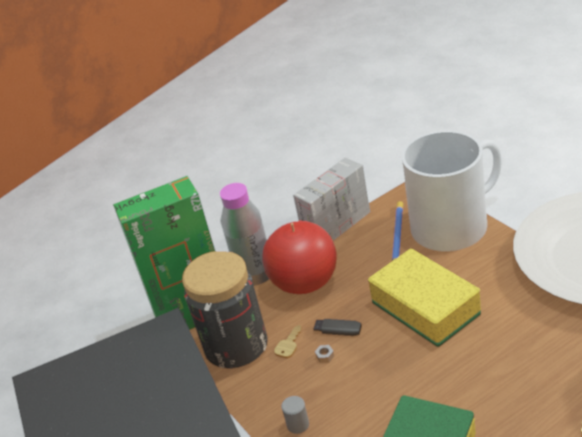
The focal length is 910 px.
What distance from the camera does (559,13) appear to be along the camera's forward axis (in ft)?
4.54

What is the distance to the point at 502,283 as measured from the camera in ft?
3.13

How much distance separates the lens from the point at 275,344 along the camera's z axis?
0.94m

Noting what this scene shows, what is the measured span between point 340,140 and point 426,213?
10.46 inches

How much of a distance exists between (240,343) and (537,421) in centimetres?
28.8

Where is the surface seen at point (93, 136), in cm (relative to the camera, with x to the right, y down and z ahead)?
(-29.5, -12.3, 134.7)

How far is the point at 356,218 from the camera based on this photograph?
1072 mm

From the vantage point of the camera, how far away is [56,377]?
0.84m

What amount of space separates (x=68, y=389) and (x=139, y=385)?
0.07m

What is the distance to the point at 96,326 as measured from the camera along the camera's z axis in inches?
39.91

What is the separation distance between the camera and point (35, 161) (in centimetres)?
128.5

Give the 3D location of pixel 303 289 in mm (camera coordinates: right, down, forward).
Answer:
(13, 76, 964)

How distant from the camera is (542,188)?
1.07m

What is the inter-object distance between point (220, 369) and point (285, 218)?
0.24m

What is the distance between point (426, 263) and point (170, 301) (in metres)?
0.27

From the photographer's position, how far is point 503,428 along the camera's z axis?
81.4 cm

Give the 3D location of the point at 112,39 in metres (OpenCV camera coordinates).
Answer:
(-0.262, -0.262, 1.325)

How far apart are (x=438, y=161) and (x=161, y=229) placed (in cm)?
33.4
